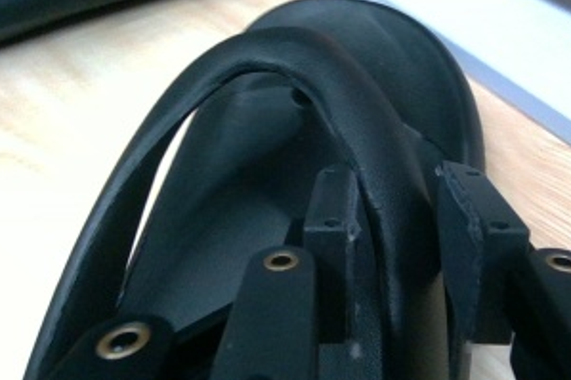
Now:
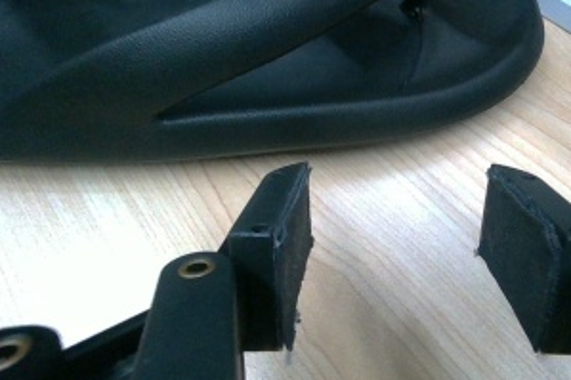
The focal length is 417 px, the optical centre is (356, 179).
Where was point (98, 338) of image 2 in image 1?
on the gripper
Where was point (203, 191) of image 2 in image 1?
out of view
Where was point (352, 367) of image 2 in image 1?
out of view
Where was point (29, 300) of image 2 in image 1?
out of view
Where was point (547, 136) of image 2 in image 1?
hidden
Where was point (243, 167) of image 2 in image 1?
hidden
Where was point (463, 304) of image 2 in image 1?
out of view
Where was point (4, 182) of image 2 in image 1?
out of view
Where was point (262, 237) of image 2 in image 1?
on the gripper
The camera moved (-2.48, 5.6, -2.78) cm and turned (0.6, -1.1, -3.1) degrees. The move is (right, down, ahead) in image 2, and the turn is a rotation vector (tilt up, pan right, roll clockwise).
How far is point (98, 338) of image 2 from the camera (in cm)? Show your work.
Match in image 1: it moves with the camera, so can't triangulate
Depth ≈ 6.3 cm
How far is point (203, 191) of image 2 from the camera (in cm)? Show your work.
Match in image 1: out of view, so can't triangulate
Depth ≈ 15.9 cm
